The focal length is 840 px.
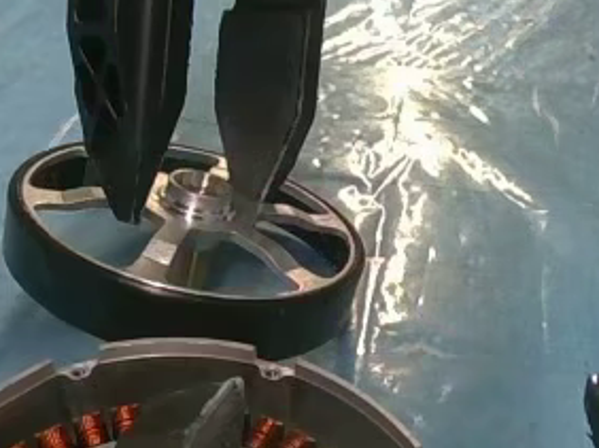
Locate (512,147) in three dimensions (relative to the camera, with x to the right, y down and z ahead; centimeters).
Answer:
(7.2, -2.5, 28.3)

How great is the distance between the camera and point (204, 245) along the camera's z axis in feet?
0.661

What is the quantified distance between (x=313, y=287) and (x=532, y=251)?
7.6cm

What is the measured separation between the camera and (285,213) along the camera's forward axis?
0.710ft

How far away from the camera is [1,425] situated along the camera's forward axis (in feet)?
0.458

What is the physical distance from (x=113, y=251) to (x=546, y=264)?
0.378 ft

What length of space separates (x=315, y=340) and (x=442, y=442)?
0.038 meters

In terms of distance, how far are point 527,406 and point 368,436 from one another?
60mm

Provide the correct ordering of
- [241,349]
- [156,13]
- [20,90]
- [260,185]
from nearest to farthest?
[241,349], [156,13], [260,185], [20,90]

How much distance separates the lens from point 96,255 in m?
0.206

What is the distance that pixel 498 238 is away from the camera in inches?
9.38

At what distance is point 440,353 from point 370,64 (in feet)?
0.549

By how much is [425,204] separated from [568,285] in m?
0.051

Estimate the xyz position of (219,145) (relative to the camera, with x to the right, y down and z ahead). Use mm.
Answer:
(-27, -26, 293)

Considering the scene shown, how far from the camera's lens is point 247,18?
0.697 ft

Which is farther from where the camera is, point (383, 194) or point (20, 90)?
point (20, 90)

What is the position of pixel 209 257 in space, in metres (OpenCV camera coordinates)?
(-0.022, 0.009, 0.204)

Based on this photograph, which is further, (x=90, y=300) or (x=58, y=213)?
(x=58, y=213)

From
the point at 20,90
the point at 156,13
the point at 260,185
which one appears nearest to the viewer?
the point at 156,13

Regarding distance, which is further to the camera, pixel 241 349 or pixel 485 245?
pixel 485 245

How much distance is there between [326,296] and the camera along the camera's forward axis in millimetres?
190

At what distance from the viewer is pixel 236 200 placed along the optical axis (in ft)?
0.694

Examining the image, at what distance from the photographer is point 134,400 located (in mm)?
150
